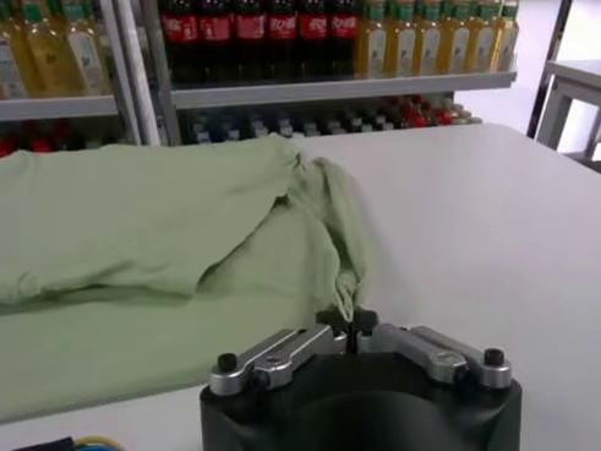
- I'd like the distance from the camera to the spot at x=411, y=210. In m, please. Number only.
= 0.312
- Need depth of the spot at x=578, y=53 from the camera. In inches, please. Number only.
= 68.4
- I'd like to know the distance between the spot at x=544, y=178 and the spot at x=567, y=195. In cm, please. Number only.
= 3.3
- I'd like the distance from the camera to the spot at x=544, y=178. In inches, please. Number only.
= 13.7
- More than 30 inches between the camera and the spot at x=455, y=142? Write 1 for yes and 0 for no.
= 0
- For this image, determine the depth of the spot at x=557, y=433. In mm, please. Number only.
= 157
